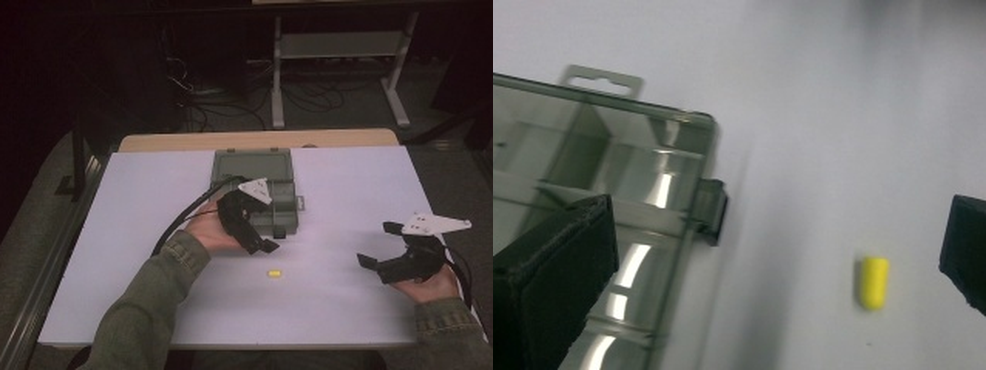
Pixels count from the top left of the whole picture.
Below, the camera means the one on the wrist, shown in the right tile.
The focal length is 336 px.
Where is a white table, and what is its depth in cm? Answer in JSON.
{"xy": [885, 93], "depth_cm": 22.2}
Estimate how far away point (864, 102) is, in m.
0.218
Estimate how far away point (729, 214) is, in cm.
18.4
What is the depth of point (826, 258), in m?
0.178
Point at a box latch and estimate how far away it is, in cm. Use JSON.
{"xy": [709, 210], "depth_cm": 15.2}
